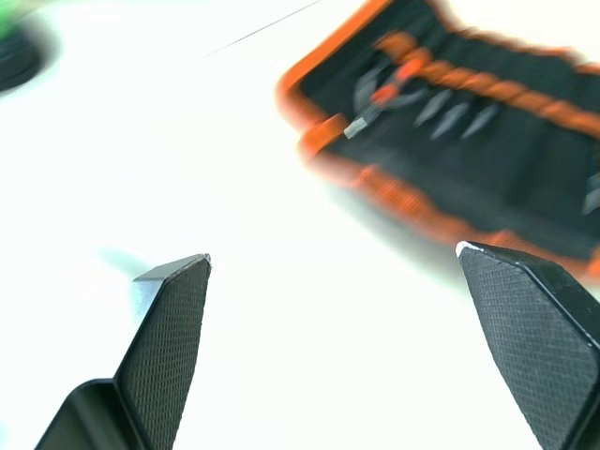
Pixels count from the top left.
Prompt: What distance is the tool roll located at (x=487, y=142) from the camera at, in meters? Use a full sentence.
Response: Seen from the camera, the tool roll located at (x=487, y=142) lies at a depth of 0.19 m.

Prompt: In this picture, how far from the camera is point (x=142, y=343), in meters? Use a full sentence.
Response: In this image, the depth of point (x=142, y=343) is roughly 0.06 m.

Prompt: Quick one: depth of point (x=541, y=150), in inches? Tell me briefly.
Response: The z-distance from the camera to point (x=541, y=150) is 7 in.

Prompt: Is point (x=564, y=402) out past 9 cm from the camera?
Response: nope

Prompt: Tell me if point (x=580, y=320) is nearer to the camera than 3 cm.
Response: nope

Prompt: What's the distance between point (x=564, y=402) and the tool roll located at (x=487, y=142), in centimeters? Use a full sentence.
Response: Between point (x=564, y=402) and the tool roll located at (x=487, y=142), the distance is 15 cm.

